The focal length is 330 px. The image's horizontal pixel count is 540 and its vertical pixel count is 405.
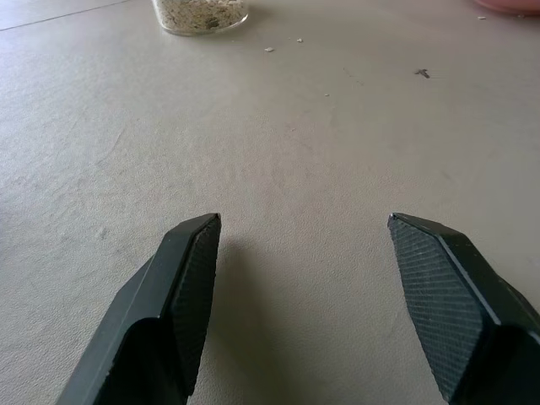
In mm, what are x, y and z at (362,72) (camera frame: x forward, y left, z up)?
(167, -47, 67)

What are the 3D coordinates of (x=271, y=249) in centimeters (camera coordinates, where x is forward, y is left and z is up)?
(10.6, -0.1, -1.4)

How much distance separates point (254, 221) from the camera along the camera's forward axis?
4.46 inches

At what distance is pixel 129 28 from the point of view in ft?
0.705

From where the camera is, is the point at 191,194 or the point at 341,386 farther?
the point at 191,194

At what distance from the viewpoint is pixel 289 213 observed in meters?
0.114

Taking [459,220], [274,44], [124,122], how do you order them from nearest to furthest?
[459,220]
[124,122]
[274,44]

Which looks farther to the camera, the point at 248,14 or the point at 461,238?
the point at 248,14

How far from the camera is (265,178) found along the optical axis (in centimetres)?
12.5

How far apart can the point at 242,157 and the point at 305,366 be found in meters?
0.079

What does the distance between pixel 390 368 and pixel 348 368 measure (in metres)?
0.011

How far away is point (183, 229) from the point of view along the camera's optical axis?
0.081m

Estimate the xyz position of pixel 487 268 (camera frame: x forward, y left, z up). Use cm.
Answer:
(6.5, -4.3, -1.3)

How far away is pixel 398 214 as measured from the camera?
101 mm

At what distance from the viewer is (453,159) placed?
5.01 inches

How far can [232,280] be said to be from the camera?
3.92 inches

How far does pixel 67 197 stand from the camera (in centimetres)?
12.0

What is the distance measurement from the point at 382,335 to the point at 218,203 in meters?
0.067

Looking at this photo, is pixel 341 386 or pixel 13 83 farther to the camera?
pixel 13 83

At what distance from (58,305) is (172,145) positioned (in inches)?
2.82

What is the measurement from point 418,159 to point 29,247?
0.140 metres

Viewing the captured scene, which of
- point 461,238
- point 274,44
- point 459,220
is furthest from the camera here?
point 274,44
